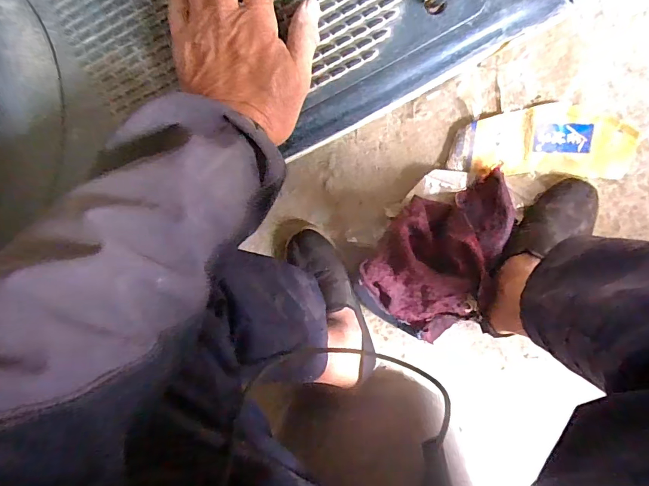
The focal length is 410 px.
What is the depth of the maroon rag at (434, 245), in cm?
59.2
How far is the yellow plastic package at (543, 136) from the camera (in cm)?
57.9
